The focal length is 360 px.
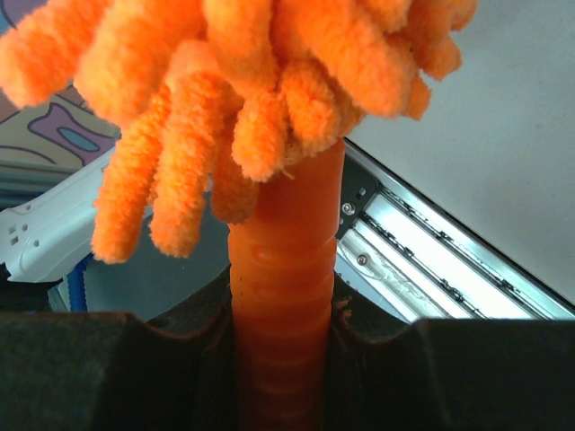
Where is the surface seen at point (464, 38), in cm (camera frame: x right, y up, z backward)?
(14.6, 14.9, -28.9)

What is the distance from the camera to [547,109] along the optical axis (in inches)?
10.12

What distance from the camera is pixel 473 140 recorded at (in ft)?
0.934

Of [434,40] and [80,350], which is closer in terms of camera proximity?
[80,350]

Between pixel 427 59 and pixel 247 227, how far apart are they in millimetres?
49

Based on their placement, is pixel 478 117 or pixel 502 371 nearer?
pixel 502 371

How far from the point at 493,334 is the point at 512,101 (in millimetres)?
299

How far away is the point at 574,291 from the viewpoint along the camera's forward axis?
24.7cm

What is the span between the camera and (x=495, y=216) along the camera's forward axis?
0.274 m

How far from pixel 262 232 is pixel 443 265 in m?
0.263

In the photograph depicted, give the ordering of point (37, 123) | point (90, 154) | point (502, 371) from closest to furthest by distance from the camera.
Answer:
point (502, 371) → point (37, 123) → point (90, 154)

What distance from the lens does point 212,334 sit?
69 millimetres

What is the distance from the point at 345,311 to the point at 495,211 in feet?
0.792

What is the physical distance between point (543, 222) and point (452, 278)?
3.04 inches

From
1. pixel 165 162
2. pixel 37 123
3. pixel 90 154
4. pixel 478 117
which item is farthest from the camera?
pixel 90 154

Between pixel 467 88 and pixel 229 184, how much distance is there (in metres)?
0.292

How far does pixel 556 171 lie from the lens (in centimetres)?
25.3

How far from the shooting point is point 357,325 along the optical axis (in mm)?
77

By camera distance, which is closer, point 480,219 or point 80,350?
point 80,350

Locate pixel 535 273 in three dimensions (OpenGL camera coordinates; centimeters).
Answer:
(18.3, -4.0, -25.9)

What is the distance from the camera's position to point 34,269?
298 mm

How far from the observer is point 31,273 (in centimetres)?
29.9

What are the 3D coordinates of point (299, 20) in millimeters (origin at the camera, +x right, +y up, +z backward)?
(2, 30, -52)
